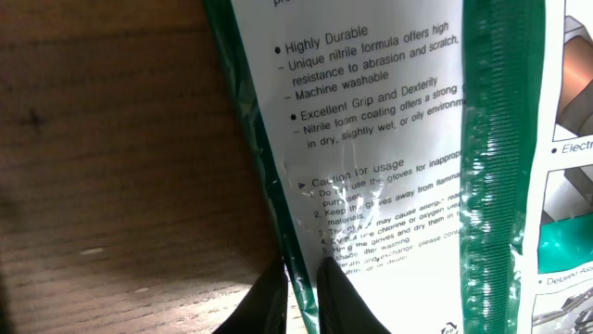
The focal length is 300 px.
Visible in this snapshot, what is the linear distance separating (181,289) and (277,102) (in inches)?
2.46

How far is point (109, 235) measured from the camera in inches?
3.09

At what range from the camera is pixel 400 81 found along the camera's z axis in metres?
0.070

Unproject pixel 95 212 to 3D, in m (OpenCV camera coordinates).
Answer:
(-0.052, 0.011, 0.076)

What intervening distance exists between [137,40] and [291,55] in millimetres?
34

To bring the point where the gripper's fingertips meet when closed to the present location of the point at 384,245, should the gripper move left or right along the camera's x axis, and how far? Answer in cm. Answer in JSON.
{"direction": "right", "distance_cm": 2.6}

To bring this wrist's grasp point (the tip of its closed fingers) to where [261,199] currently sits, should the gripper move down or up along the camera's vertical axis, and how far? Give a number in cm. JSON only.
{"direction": "up", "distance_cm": 2.5}

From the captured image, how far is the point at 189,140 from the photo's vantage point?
0.076 meters

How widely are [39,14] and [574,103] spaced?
12.4cm

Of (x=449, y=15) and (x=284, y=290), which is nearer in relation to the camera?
(x=449, y=15)

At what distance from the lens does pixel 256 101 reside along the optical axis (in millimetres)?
69

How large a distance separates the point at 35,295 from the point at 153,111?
59 millimetres

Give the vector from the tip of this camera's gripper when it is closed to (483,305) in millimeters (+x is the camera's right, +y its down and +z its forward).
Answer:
(63, 13, 5)

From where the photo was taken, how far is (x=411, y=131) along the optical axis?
2.96 inches

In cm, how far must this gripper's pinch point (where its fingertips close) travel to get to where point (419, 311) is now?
4.4

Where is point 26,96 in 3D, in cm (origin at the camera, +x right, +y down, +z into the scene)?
(-5.9, -1.5, 6.4)

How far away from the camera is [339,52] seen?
0.066 meters

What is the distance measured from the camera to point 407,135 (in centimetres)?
7.5

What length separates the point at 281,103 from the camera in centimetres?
6.9

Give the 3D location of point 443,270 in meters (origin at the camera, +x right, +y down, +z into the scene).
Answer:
(0.046, 0.032, 0.094)

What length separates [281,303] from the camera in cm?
8.0

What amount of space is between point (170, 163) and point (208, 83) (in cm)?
2.3

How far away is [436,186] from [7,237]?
110mm
